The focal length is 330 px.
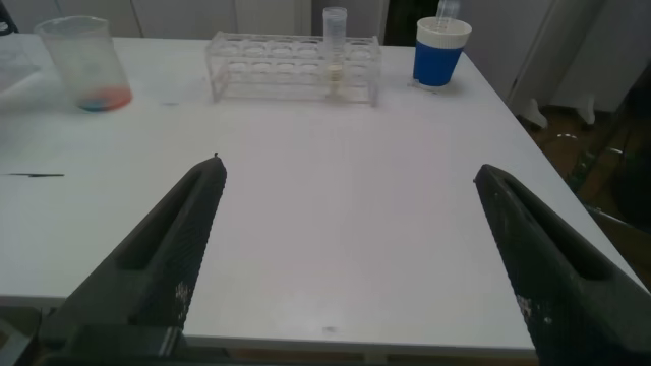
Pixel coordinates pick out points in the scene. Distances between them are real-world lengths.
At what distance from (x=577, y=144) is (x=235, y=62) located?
1.760 metres

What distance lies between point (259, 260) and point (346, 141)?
194 millimetres

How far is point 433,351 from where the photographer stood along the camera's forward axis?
0.766ft

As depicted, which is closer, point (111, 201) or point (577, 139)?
point (111, 201)

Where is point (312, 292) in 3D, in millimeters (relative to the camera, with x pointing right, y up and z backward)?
(-8, -84, -262)

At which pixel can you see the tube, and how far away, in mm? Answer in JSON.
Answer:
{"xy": [334, 46], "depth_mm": 446}

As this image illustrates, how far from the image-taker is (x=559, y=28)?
142.8cm

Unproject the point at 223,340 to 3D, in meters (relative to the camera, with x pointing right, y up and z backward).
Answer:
(-0.071, -0.110, -0.235)

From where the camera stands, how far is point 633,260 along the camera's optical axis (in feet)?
3.683

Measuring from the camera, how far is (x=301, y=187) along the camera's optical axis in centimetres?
34.8

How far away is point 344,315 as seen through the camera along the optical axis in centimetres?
24.8

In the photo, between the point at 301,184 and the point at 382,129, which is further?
the point at 382,129

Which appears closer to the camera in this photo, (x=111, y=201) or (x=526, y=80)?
(x=111, y=201)

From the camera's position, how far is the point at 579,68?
5.503 ft

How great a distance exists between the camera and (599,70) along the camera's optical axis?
166.3 cm

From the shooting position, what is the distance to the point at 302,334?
0.772 ft

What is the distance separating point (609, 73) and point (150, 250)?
225.3 cm

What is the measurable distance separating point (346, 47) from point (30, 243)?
0.433 meters
